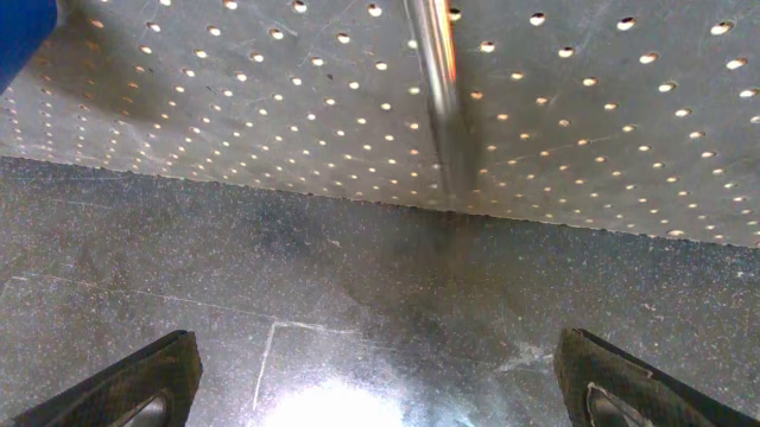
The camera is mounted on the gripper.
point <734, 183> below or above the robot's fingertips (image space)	above
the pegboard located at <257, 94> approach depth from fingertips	122 mm
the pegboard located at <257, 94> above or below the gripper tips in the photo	above
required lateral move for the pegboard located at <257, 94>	left
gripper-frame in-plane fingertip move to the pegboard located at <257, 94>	62 mm left / 37 mm up
